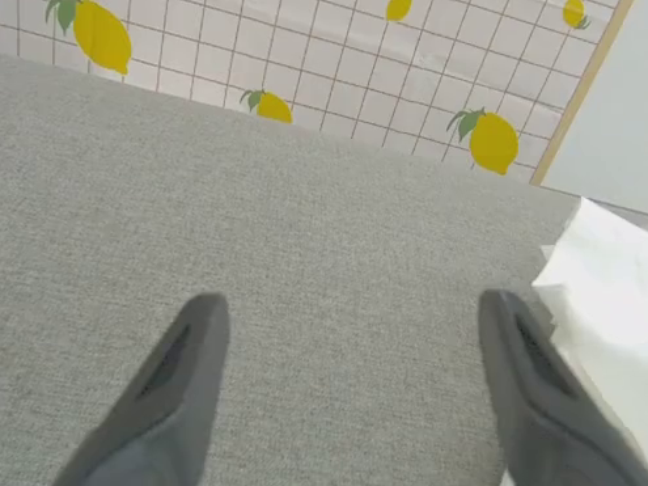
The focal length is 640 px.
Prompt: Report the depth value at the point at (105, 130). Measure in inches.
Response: 14 inches

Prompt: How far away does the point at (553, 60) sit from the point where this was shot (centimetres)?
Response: 90 centimetres

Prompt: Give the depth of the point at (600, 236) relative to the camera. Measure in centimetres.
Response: 27 centimetres

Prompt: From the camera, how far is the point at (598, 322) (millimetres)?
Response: 243 millimetres

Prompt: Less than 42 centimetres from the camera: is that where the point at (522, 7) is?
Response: No

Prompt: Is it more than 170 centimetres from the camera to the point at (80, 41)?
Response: No

